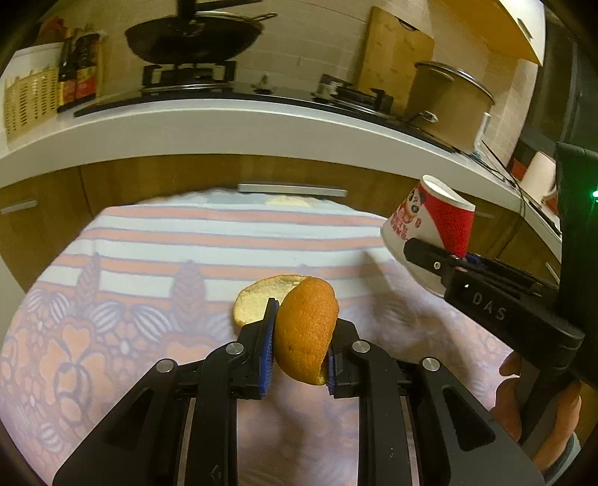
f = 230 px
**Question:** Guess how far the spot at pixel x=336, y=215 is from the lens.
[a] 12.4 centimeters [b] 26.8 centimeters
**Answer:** b

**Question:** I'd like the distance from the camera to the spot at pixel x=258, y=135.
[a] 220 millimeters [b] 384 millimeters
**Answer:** a

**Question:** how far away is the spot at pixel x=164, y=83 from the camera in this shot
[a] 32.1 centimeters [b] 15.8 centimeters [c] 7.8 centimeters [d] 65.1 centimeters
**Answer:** a

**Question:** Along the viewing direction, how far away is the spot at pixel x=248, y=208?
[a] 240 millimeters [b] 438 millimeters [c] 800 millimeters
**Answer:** a

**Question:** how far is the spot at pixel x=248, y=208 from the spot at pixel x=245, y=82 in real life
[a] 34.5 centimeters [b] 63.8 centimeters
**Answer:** b

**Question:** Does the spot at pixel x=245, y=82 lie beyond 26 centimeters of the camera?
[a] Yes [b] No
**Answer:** a

